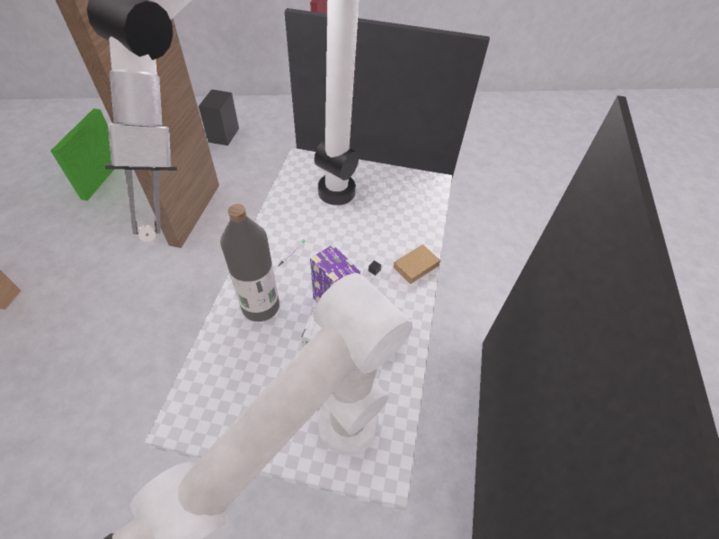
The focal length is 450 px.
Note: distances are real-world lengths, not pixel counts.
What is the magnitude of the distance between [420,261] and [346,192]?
0.29m

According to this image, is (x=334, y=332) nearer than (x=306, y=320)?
Yes

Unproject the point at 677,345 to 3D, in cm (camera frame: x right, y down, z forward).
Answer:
(47.2, 11.3, 66.2)

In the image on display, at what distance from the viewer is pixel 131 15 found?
62.8 centimetres

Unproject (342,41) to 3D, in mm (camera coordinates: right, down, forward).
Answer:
(-34, -468, 915)

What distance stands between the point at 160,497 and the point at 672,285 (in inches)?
31.91

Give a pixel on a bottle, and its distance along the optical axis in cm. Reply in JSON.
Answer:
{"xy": [250, 265], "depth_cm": 84.5}

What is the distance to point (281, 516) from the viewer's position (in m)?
1.59

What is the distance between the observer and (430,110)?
126.9 cm

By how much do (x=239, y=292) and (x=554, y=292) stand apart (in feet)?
2.77

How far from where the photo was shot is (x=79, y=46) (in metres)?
1.50

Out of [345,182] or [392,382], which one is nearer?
[392,382]

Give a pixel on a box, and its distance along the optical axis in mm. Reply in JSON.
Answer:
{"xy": [416, 263], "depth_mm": 1096}

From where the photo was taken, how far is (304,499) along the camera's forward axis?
1.63 metres

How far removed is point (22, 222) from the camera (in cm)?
238.6

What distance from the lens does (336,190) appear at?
122.2cm

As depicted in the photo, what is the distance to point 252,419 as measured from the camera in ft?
1.79

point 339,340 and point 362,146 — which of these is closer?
point 339,340

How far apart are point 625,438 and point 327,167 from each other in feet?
2.83
